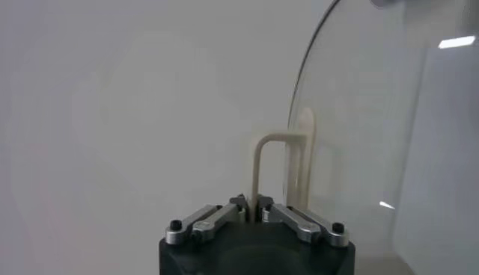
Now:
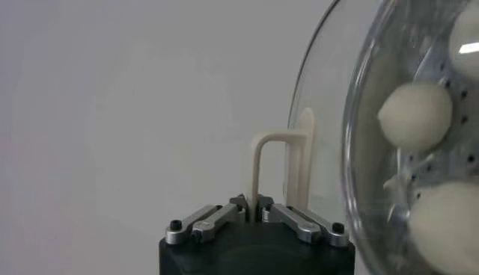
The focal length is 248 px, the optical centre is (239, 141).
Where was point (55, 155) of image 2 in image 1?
[97, 62]
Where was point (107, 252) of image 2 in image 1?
[145, 148]
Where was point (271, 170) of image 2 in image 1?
[295, 58]
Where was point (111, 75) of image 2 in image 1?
out of view
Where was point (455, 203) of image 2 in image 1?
out of view
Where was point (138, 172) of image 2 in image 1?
[171, 69]
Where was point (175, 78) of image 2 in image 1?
out of view
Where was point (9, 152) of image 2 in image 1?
[59, 62]
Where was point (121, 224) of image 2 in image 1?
[157, 121]
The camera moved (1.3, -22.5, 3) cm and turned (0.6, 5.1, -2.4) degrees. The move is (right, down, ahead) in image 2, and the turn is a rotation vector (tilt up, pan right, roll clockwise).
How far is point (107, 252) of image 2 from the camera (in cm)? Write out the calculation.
Match in image 1: (145, 148)
Lens distortion: small
With the camera's turn undone = (145, 148) rotated by (-0.6, -5.1, 2.4) degrees = (118, 146)
Shift in y = 146 - 252 = -106 px
Pixels from centre = 146 - 141 = 5 px
Depth = (focal length * move down - pixels from centre * move ahead) / shift = (248 * (-22.5) - 5 * 3) / (-106) = (-5580 - 15) / (-106) = -5595 / (-106) = 52.8 cm
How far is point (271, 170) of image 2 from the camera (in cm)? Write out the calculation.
Match in image 1: (295, 58)
Lens distortion: small
With the camera's turn undone = (295, 58) rotated by (-0.6, -5.1, 2.4) degrees = (275, 64)
Shift in y = 64 - 170 = -106 px
Pixels from centre = 64 - 141 = -77 px
Depth = (focal length * move down - pixels from centre * move ahead) / shift = (248 * (-22.5) - (-77) * 3) / (-106) = (-5580 - (-231)) / (-106) = -5349 / (-106) = 50.5 cm
